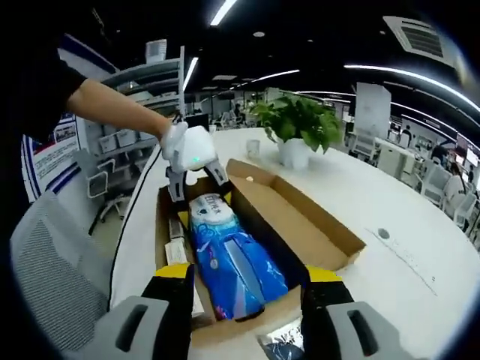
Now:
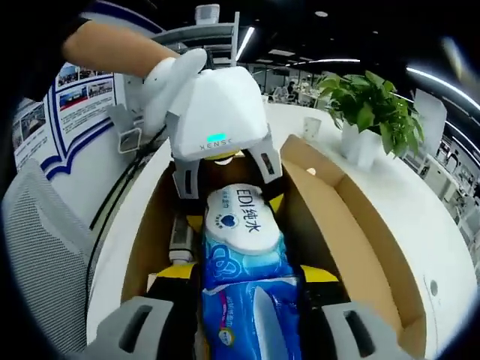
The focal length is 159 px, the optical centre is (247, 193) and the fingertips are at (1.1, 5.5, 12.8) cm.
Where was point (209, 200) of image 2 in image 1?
[190, 205]
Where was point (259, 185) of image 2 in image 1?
[217, 191]
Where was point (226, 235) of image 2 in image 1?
[204, 217]
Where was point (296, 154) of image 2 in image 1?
[236, 170]
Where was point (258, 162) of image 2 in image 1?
[213, 174]
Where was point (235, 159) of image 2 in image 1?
[199, 179]
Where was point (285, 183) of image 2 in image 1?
[231, 185]
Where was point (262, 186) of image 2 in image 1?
[219, 190]
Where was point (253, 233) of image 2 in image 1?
[218, 214]
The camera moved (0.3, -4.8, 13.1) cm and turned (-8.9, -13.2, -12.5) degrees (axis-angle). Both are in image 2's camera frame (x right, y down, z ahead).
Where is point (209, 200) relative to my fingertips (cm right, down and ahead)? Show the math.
In image 1: (190, 205)
Lens distortion: small
With the camera's turn undone = (190, 205) rotated by (8.9, 13.2, 12.5) degrees = (230, 172)
Disparity in y = 172 - 200 = -28 px
Pixels from centre = 172 - 193 = -21 px
Depth = (focal length × move down - pixels from centre × move ahead) / disparity = (159 × (-4.8) - (-21) × 13.1) / (-28) = (-763.2 - (-275.1)) / (-28) = -488.1 / (-28) = 17.4 cm
Right of the camera = (x - centre x) × depth / focal length = (209 - 247) × 17.4 / 159 = -4.2 cm
Down from the camera = (y - centre y) × depth / focal length = (200 - 193) × 17.4 / 159 = 0.8 cm
From the fingertips = (right, down, depth) - fingertips = (-4.2, 0.8, 17.4) - (1.1, 5.5, 12.8) = (-5.3, -4.7, 4.6) cm
Between the fingers? no
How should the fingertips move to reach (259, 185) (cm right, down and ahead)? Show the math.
In image 1: (217, 191)
Lens distortion: too large to triangulate
Depth ≈ 18.3 cm
Right of the camera = (x - centre x) × depth / focal length = (259 - 247) × 18.3 / 159 = 1.4 cm
Down from the camera = (y - centre y) × depth / focal length = (185 - 193) × 18.3 / 159 = -0.9 cm
From the fingertips = (right, down, depth) - fingertips = (1.4, -0.9, 18.3) - (1.1, 5.5, 12.8) = (0.3, -6.4, 5.5) cm
Between the fingers? no
